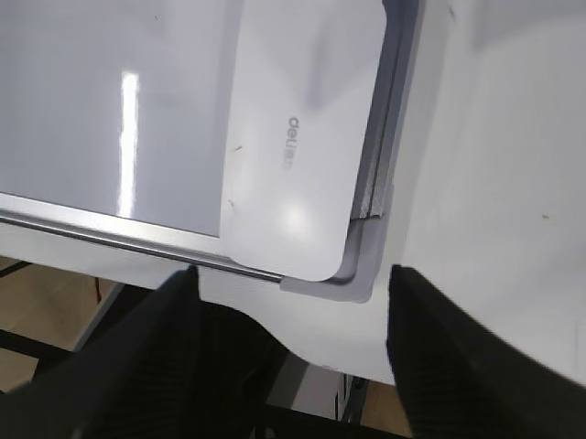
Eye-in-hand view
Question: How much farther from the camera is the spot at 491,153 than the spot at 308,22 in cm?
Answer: About 3.3 centimetres.

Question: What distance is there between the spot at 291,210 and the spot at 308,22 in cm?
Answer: About 8.1 centimetres.

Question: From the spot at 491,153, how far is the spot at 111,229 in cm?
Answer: About 21.0 centimetres.

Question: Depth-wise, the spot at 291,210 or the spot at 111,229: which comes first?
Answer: The spot at 291,210.

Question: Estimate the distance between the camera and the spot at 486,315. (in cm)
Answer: About 23.9 centimetres.

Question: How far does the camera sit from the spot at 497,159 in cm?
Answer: About 22.0 centimetres.

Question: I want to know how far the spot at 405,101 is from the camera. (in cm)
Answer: About 21.8 centimetres.

